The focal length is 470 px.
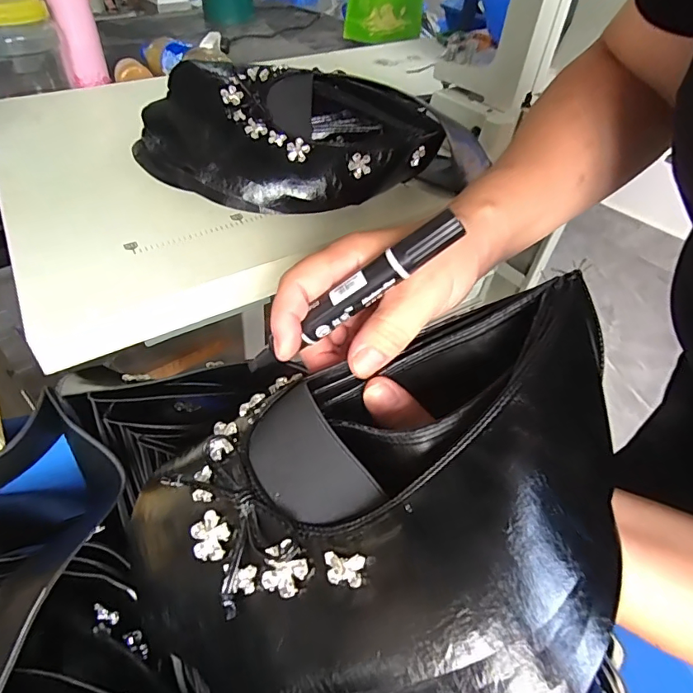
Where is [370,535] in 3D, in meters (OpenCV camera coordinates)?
(0.008, 0.075, 0.194)

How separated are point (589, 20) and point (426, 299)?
56.3 cm

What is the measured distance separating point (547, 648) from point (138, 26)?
1375 millimetres

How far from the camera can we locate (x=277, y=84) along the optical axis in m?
0.42

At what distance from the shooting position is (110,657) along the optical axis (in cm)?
25.6

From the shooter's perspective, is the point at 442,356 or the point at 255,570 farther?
the point at 442,356

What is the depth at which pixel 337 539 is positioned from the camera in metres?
0.20

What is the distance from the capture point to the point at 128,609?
27.3cm

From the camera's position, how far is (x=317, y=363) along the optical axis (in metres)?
0.26

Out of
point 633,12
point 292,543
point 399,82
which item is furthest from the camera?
point 399,82

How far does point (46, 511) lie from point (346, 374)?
10.91 inches

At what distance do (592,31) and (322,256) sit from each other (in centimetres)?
57.1

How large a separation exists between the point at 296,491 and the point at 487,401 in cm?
9.0

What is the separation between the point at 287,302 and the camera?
23.1cm

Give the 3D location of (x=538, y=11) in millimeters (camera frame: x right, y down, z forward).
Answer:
(186, -330, 455)

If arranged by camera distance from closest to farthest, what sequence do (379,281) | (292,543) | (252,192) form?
(292,543) → (379,281) → (252,192)

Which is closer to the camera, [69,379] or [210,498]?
[210,498]

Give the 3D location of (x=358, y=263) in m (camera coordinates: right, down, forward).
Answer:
(0.005, -0.044, 0.241)

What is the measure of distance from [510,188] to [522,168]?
0.02 meters

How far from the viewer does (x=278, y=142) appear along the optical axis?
1.298ft

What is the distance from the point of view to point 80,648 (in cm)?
25.2

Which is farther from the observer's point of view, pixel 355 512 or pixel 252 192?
pixel 252 192

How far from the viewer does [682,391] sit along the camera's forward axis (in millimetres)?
480
